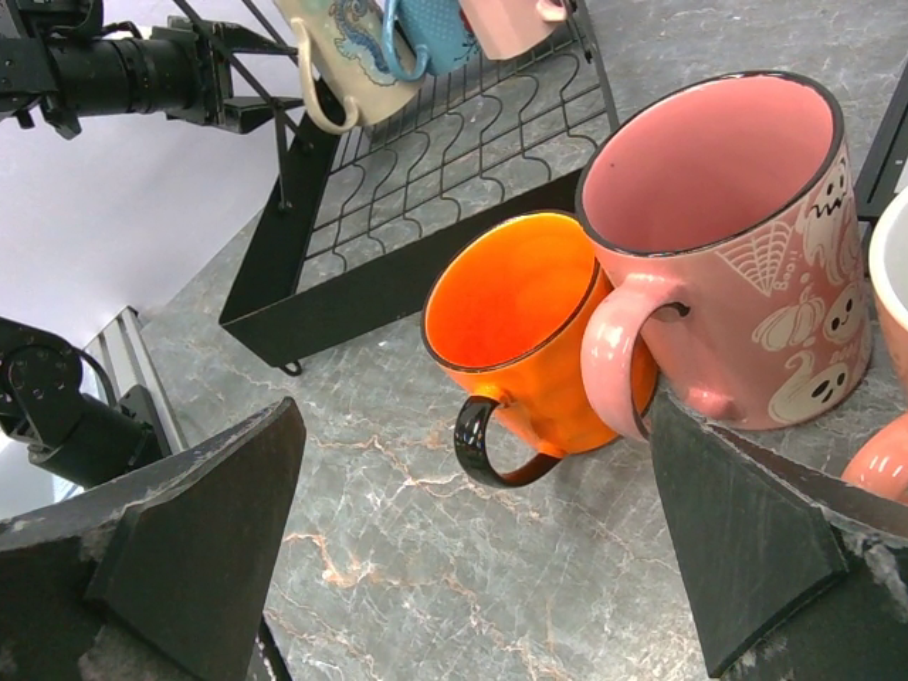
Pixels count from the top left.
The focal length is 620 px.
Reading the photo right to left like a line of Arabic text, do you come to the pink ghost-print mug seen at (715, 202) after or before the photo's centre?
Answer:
before
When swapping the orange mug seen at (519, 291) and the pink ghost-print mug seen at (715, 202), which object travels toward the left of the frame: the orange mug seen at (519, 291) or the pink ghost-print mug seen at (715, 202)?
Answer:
the pink ghost-print mug
